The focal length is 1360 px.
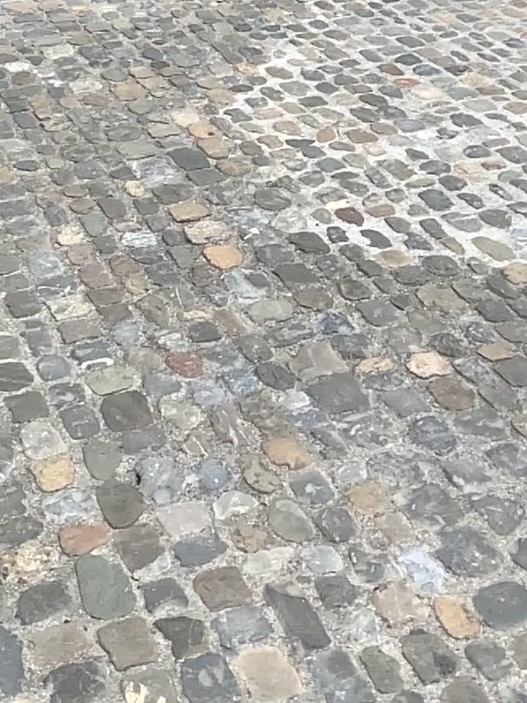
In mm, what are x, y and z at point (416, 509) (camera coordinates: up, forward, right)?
(-273, 2420, 268)

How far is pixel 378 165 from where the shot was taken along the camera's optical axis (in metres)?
3.66

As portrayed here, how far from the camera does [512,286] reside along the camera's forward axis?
3.08m

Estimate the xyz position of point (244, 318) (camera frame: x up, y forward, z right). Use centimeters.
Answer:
(7, 300, -4)

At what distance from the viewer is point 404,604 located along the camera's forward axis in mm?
2218

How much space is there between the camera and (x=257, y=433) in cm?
264

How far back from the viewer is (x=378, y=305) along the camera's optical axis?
3.03 meters

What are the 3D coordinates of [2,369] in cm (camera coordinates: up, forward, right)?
(-3, 286, -54)

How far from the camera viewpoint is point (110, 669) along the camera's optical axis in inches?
84.0

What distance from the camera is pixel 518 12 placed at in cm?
472

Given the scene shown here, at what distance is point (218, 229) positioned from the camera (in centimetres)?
338

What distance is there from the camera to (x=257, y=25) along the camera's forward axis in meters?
4.74
